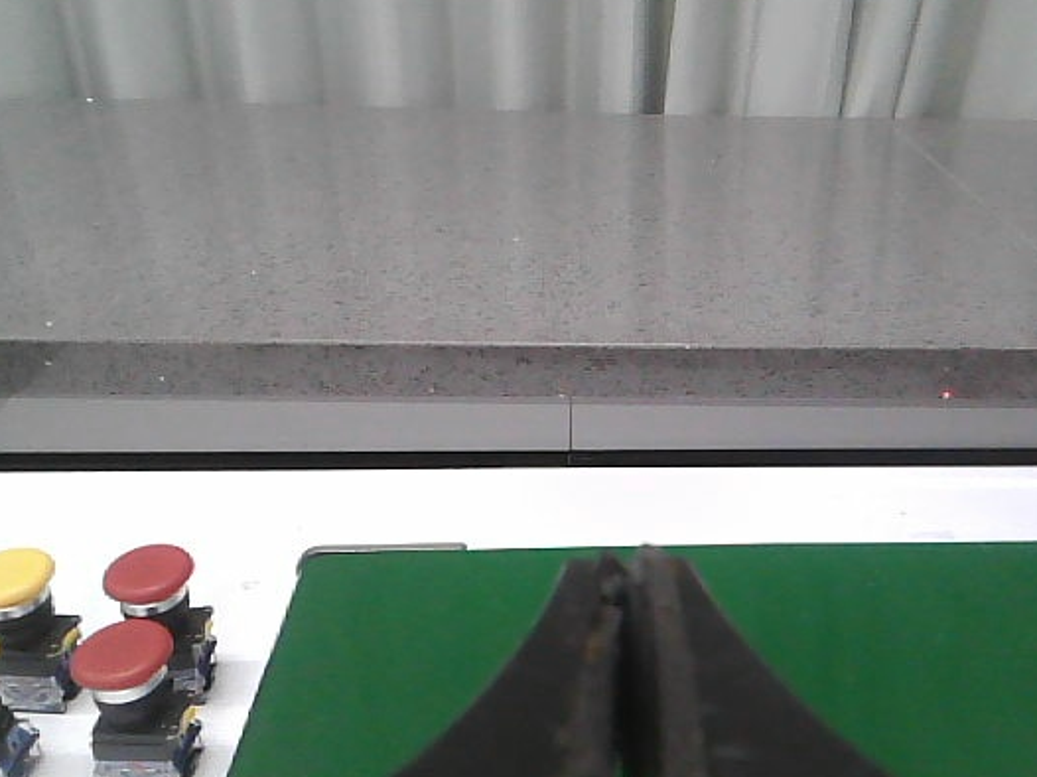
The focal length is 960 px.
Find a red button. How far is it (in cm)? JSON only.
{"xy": [146, 572], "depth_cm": 44.4}
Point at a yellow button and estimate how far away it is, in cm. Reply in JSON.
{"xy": [20, 570], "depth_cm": 44.1}
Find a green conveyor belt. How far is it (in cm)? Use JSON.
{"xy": [992, 669], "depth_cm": 41.0}
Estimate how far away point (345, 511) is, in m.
0.610
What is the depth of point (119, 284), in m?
0.663
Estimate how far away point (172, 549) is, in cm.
45.7
